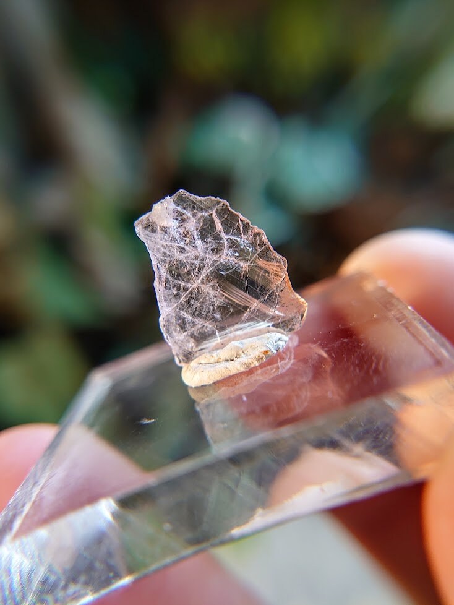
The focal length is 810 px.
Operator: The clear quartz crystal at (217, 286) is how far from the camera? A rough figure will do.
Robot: approx. 6 centimetres
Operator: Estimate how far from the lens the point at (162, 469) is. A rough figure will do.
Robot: approx. 5 centimetres
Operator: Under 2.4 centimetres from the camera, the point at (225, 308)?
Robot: no
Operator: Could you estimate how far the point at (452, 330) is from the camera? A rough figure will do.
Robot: approx. 6 centimetres
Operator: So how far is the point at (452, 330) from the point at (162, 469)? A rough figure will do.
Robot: approx. 2 centimetres
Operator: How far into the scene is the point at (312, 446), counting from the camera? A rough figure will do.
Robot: approx. 5 centimetres
